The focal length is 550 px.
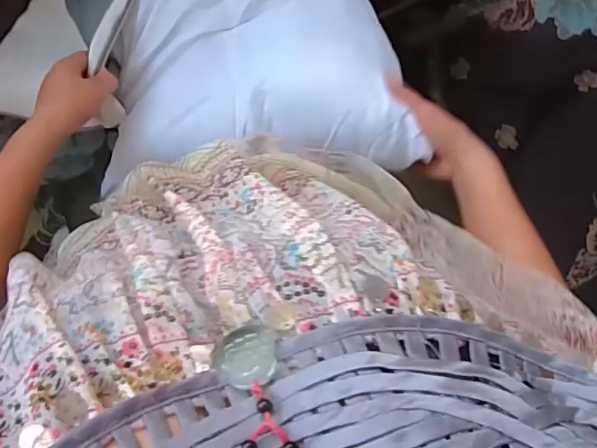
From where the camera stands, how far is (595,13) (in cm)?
79.9

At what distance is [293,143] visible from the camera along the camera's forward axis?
0.497m

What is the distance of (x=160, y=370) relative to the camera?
0.210 meters

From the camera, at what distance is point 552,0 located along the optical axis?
30.80 inches

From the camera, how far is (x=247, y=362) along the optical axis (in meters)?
0.212

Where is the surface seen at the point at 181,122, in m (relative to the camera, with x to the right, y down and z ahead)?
(-0.107, -0.092, 0.486)

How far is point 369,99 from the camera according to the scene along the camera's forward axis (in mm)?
490

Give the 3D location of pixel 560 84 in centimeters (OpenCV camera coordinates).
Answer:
(51.0, -24.0, 94.1)

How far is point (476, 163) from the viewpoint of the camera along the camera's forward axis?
0.489 metres

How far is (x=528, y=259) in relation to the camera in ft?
1.456

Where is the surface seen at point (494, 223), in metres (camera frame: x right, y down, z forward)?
(0.174, 0.005, 0.465)

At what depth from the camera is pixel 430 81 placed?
3.349 feet
